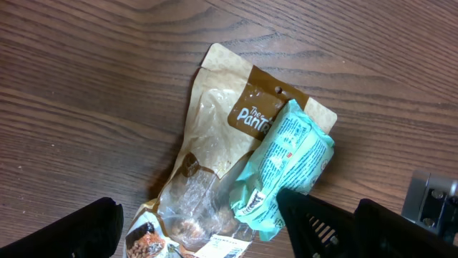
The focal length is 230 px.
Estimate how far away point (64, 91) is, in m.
0.20
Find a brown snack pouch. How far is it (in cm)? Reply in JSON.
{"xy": [184, 223], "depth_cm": 21.9}
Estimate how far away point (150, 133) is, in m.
0.23
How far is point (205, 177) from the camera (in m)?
0.21
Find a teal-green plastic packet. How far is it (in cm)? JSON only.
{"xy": [287, 163], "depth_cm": 21.2}
